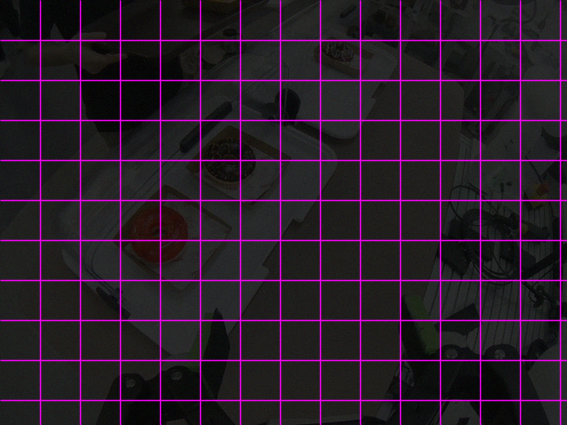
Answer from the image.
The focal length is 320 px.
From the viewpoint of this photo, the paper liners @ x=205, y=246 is 49.0 cm away.
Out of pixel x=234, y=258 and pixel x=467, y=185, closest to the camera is pixel x=234, y=258.
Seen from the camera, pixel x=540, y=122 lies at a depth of 61.7 cm.
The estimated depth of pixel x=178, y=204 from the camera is 51.4 cm.
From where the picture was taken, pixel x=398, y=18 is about 222.8 cm away.
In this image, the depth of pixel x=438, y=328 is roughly 61.7 cm.
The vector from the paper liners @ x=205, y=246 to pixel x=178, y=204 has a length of 8.8 cm.
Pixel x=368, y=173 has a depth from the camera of 62.2 cm.
